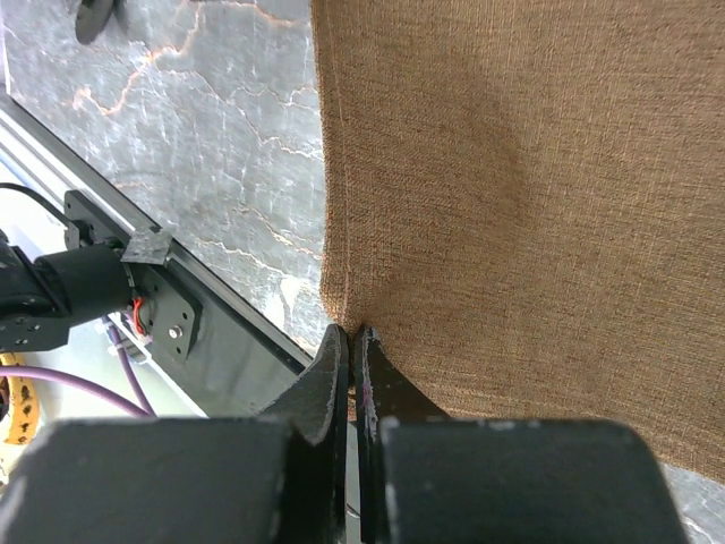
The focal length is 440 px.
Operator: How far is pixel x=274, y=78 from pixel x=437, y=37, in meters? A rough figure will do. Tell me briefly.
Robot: Roughly 0.12 m.
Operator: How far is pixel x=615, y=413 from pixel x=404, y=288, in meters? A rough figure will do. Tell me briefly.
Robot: Roughly 0.10 m.
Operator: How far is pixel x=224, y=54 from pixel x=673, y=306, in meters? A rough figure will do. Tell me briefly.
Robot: Roughly 0.27 m.
